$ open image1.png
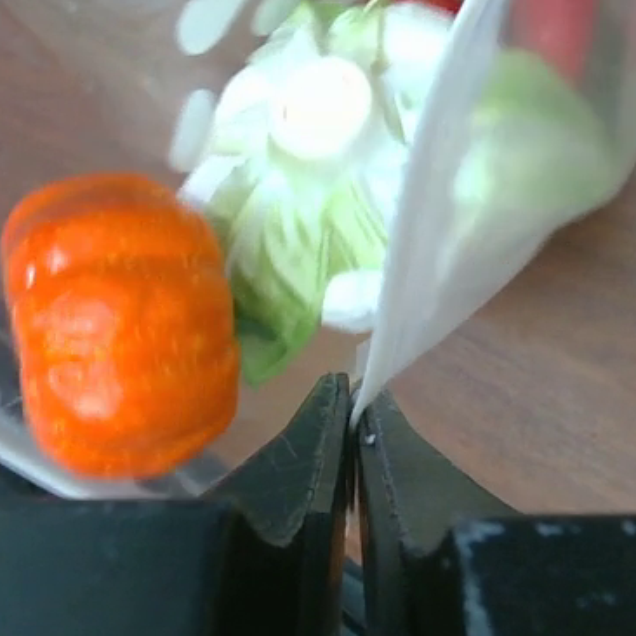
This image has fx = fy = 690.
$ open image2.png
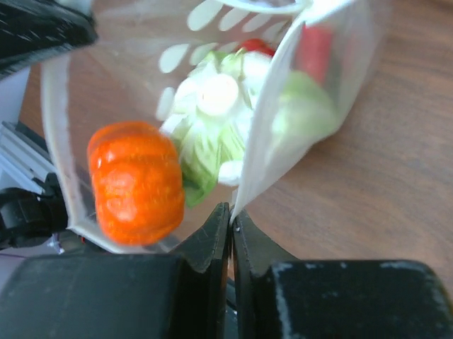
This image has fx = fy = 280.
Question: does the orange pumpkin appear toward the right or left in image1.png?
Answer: Left.

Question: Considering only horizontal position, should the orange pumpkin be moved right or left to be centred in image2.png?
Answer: Right.

